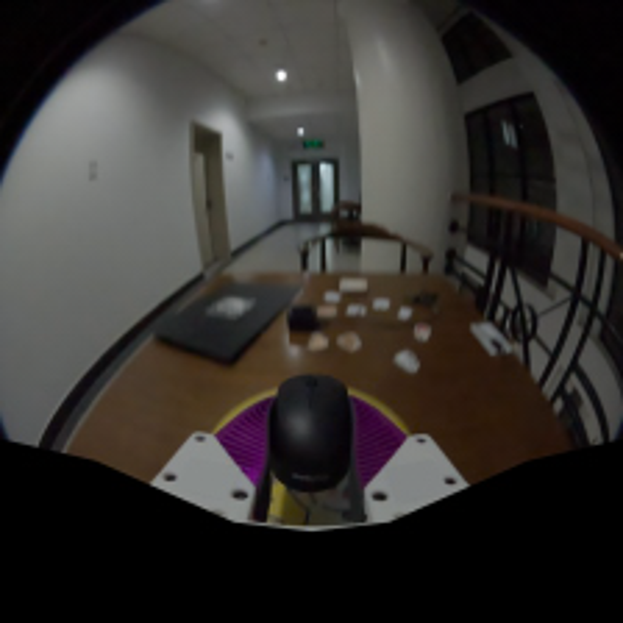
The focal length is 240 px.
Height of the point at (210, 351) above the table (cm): 1.5
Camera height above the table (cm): 23.1
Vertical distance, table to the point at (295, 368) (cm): 0.0
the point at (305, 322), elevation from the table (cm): 2.0
